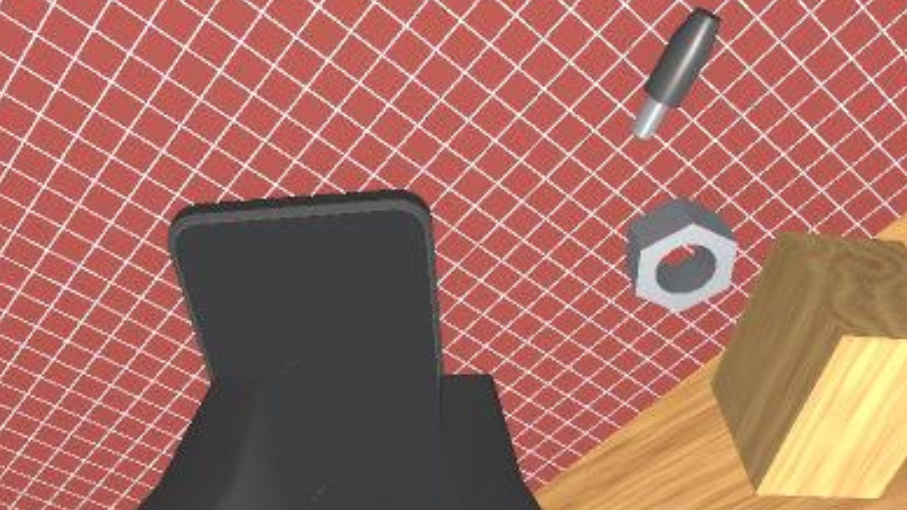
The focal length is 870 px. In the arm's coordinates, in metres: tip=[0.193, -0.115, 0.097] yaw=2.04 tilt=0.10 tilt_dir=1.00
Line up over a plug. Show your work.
Plug: at (676, 69)
Going straight down, the gripper lands at: (368, 25)
Gap right in the picture ≈ 0.070 m
Gap up in the picture ≈ -0.008 m
Picture right, in the arm's axes = (cos(yaw), sin(yaw)) = (cos(2.04), sin(2.04)) = (-0.452, 0.892)
Picture up, in the arm's axes = (-sin(yaw), cos(yaw)) = (-0.892, -0.452)
Move = gap right × picture right + gap up × picture up = 0.070 × (-0.452, 0.892) + (-0.008) × (-0.892, -0.452) = (-0.025, 0.066) m
New position = tip + move = (0.193, -0.115) + (-0.025, 0.066) = (0.168, -0.049) m
Length of the move = √((-0.025)² + 0.066²) = 0.071 m
Lined up before moving (within 0.02 m)? 0.071 ≥ 0.02, so no
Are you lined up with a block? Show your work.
Block: at (838, 366)
Going straight down, the gripper lands at: (368, 25)
Gap right in the picture ≈ 0.111 m
Gap up in the picture ≈ -0.069 m
Picture right, in the arm's axes = (cos(yaw), sin(yaw)) = (cos(2.04), sin(2.04)) = (-0.452, 0.892)
Picture up, in the arm's axes = (-sin(yaw), cos(yaw)) = (-0.892, -0.452)
Move = gap right × picture right + gap up × picture up = 0.111 × (-0.452, 0.892) + (-0.069) × (-0.892, -0.452) = (0.011, 0.130) m
New position = tip + move = (0.193, -0.115) + (0.011, 0.130) = (0.204, 0.015) m
Length of the move = √(0.011² + 0.130²) = 0.130 m
Lined up (within 0.02 m)? 0.130 ≥ 0.02, so no
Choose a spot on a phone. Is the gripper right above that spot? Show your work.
Phone: at (328, 349)
Going straight down, the gripper lands at: (368, 25)
Gap right in the picture ≈ -0.017 m
Gap up in the picture ≈ -0.090 m
Picture right, in the arm's axes = (cos(yaw), sin(yaw)) = (cos(2.04), sin(2.04)) = (-0.452, 0.892)
Picture up, in the arm's axes = (-sin(yaw), cos(yaw)) = (-0.892, -0.452)
Move = gap right × picture right + gap up × picture up = -0.017 × (-0.452, 0.892) + (-0.090) × (-0.892, -0.452) = (0.088, 0.026) m
New position = tip + move = (0.193, -0.115) + (0.088, 0.026) = (0.281, -0.089) m
Length of the move = √(0.088² + 0.026²) = 0.092 m
Lined up (within 0.02 m)? 0.092 ≥ 0.02, so no
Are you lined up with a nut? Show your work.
Nut: at (688, 272)
Going straight down, the gripper lands at: (368, 25)
Gap right in the picture ≈ 0.084 m
Gap up in the picture ≈ -0.069 m
Picture right, in the arm's axes = (cos(yaw), sin(yaw)) = (cos(2.04), sin(2.04)) = (-0.452, 0.892)
Picture up, in the arm's axes = (-sin(yaw), cos(yaw)) = (-0.892, -0.452)
Move = gap right × picture right + gap up × picture up = 0.084 × (-0.452, 0.892) + (-0.069) × (-0.892, -0.452) = (0.024, 0.106) m
New position = tip + move = (0.193, -0.115) + (0.024, 0.106) = (0.217, -0.009) m
Length of the move = √(0.024² + 0.106²) = 0.109 m
Lined up (within 0.02 m)? 0.109 ≥ 0.02, so no
